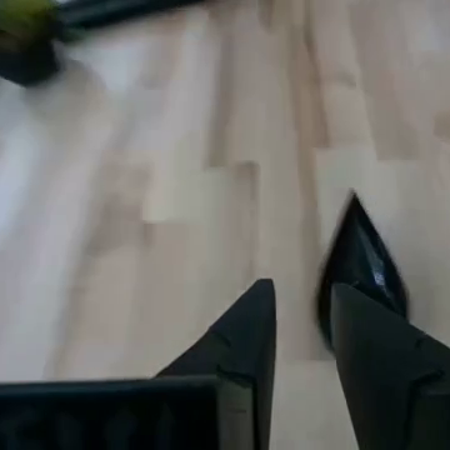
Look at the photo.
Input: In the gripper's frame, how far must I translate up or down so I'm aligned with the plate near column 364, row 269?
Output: Down: 3.7 cm
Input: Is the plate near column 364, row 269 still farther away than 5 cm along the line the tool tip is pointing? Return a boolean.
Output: True
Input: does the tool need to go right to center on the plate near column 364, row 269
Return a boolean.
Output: True
